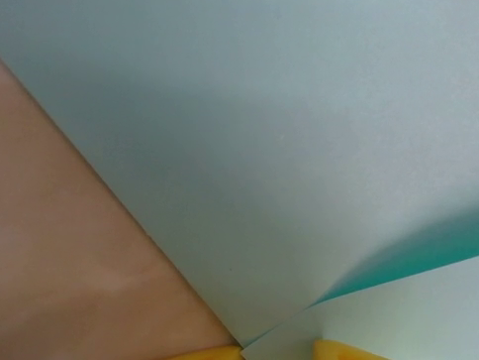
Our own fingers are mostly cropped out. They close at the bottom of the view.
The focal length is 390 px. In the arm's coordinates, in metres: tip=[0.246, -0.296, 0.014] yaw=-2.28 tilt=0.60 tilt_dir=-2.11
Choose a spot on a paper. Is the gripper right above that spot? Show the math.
Paper: pixel (289, 124)
Going straight down, the gripper lands at: (273, 356)
Gap right in the picture ≈ 0.001 m
Gap up in the picture ≈ 0.055 m
Picture right, in the arm's axes = (cos(yaw), sin(yaw)) = (cos(-2.28), sin(-2.28)) = (-0.651, -0.759)
Picture up, in the arm's axes = (-sin(yaw), cos(yaw)) = (0.759, -0.651)
Move = gap right · picture right + gap up · picture up = 0.001 · (-0.651, -0.759) + 0.055 · (0.759, -0.651) = (0.041, -0.037) m
New position = tip + move = (0.246, -0.296) + (0.041, -0.037) = (0.287, -0.333) m
Length of the move = √(0.041² + (-0.037)²) = 0.055 m
Lined up (within 0.02 m)? 0.055 ≥ 0.02, so no
